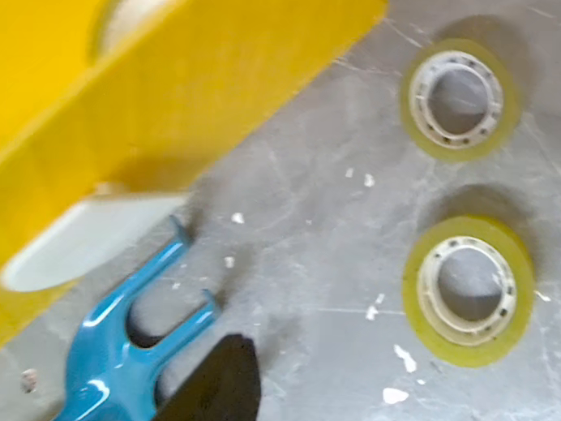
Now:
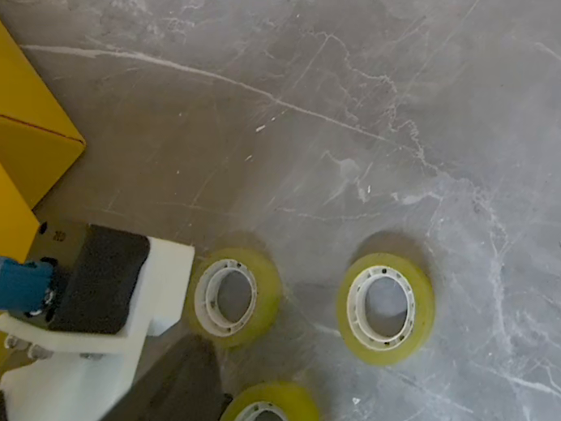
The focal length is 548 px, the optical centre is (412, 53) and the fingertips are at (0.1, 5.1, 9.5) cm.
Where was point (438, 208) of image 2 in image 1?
out of view
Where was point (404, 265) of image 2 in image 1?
out of view
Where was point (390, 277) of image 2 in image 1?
out of view
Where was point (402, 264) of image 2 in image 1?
out of view
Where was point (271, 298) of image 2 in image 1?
[508, 119]
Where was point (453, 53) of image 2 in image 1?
out of view
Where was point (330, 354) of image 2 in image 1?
out of view
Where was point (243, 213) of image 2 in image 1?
[477, 1]
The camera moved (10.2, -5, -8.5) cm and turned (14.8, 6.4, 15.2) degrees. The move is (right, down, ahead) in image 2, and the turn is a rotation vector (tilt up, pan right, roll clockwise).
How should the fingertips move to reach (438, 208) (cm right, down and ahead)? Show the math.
In image 1: out of view, so can't triangulate
Depth by eye ~ 29.3 cm
Right of the camera ~ 1.4 cm
Down from the camera ~ 7.7 cm
From the fingertips = (right, down, depth) - fingertips = (1.4, 7.7, 29.3) - (0.1, 5.1, 9.5) = (1.3, 2.6, 19.8) cm
Would closing now pinch that exact spot? no
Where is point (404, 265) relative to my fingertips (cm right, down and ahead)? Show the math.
In image 1: out of view, so can't triangulate
Depth by eye ~ 27.2 cm
Right of the camera ~ -0.4 cm
Down from the camera ~ 9.8 cm
From the fingertips = (right, down, depth) - fingertips = (-0.4, 9.8, 27.2) - (0.1, 5.1, 9.5) = (-0.5, 4.7, 17.7) cm
Would closing now pinch that exact spot? no
